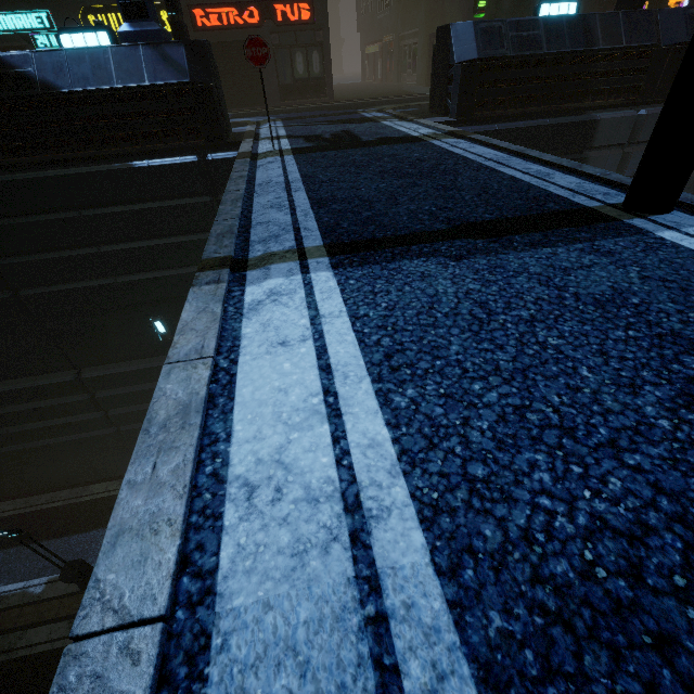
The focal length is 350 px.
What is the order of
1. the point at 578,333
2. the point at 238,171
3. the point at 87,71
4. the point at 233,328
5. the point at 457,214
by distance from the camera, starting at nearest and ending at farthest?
the point at 578,333
the point at 233,328
the point at 457,214
the point at 238,171
the point at 87,71

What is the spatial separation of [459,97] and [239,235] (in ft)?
28.7

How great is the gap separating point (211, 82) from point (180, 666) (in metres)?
10.6

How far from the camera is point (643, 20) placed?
924cm

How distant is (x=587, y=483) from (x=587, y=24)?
1301cm

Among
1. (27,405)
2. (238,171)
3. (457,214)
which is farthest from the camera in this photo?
(27,405)

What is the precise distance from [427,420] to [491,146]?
6649 mm

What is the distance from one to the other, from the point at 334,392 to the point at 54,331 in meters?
12.7

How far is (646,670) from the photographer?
0.90 m

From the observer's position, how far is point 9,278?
9.32 metres

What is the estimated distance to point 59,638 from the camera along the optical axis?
35.8ft

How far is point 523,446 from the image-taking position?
144 centimetres

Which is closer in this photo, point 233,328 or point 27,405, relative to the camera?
point 233,328

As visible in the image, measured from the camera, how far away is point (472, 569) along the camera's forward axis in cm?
111

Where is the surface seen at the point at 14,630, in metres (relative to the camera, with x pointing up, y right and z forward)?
(-9.12, -10.69, 11.16)

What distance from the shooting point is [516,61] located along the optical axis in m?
8.90

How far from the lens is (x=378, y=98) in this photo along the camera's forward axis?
55.9ft

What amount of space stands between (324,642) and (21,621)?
55.2 ft

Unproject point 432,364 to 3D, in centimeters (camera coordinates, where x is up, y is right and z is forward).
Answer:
(-10, 46, 186)

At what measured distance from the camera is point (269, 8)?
595 inches

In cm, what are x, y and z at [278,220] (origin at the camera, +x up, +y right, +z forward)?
(140, -76, 385)

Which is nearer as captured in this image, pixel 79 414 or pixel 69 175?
pixel 69 175

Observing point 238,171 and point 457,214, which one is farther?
point 238,171
